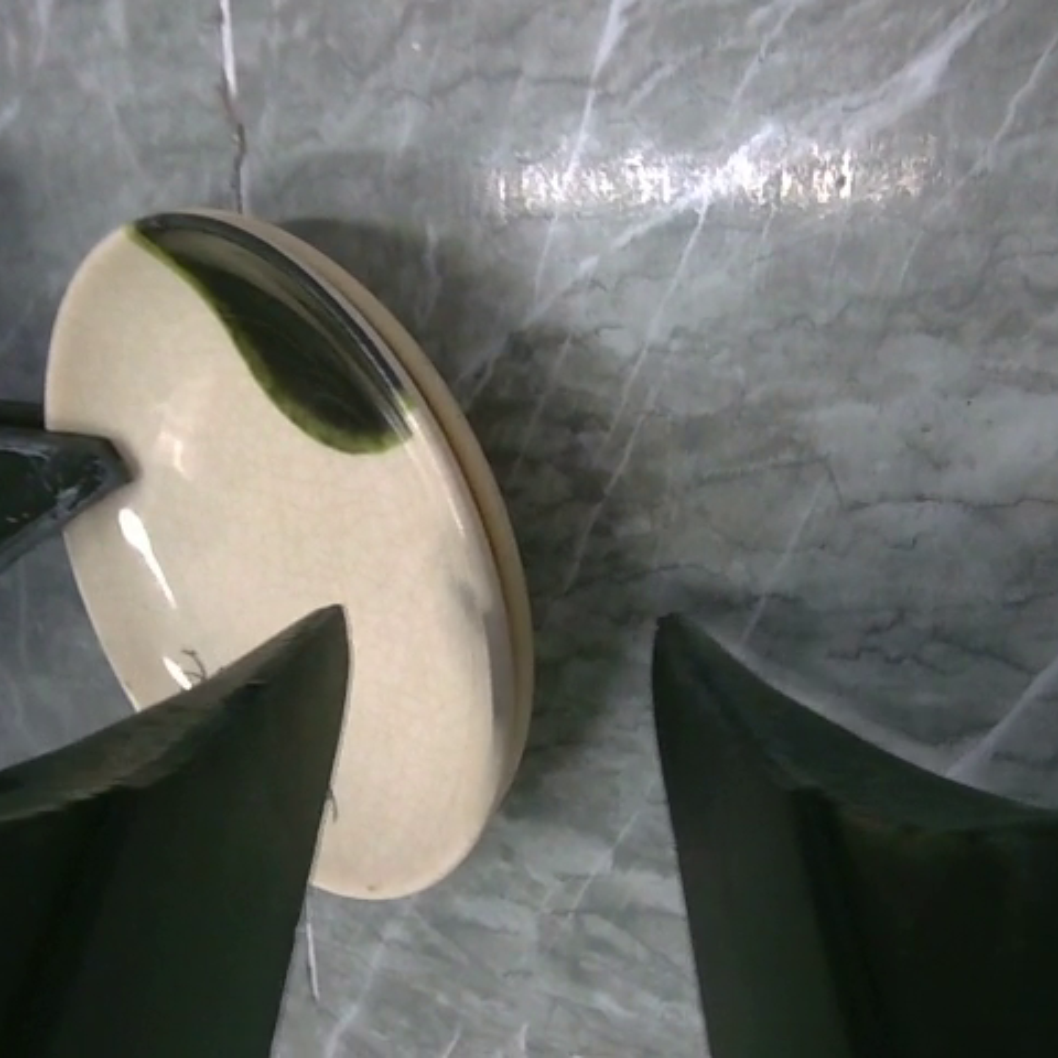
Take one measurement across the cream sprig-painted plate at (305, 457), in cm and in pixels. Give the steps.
Real span ≈ 14.5 cm
Edge pixels: (153, 217), (431, 882)
Span in the image = √((431 − 153)² + (882 − 217)²) = 721 px
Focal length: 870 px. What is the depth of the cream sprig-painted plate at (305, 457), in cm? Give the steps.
Depth = focal length × real span ÷ span in the image = 870 × 14.5 ÷ 721 = 17.5 cm
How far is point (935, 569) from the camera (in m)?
0.133
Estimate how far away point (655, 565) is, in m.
0.159
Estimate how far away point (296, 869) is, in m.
0.116
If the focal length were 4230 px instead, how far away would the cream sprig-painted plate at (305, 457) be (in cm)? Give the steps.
Depth = focal length × real span ÷ span in the image = 4230 × 14.5 ÷ 721 = 85.1 cm
